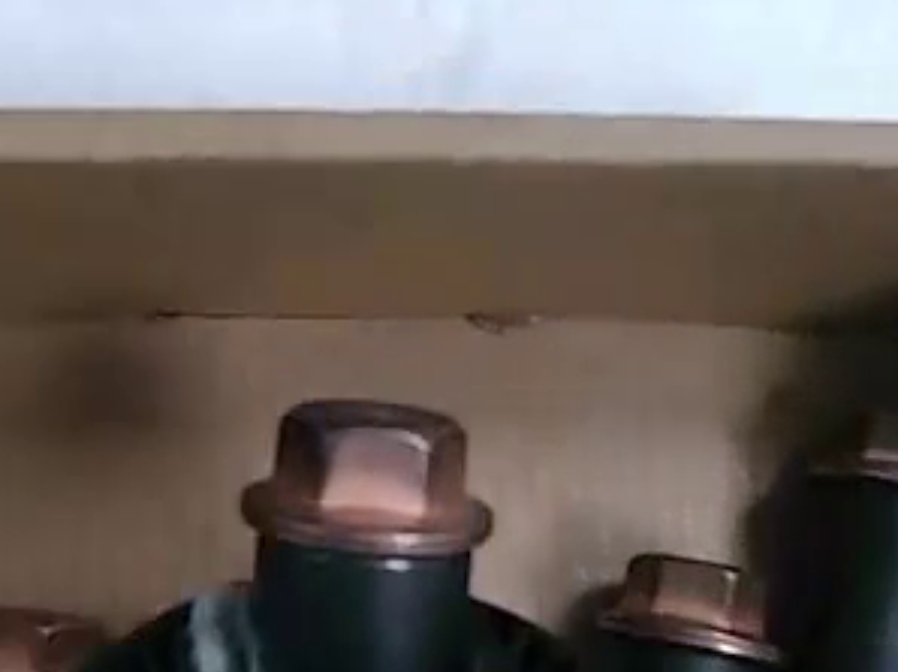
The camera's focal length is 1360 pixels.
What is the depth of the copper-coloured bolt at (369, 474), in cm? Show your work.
Physical size: about 1.2 cm
Opposite edges: (361, 553), (378, 403)
Size in pixels = sqrt((378 - 361)^2 + (553 - 403)^2) = 151 px
Distance = focal length * physical size / size in pixels = 1360 * 1.2 / 151 = 10.8 cm
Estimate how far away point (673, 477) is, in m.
0.168
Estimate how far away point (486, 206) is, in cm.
13.0
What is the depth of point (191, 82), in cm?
17.8
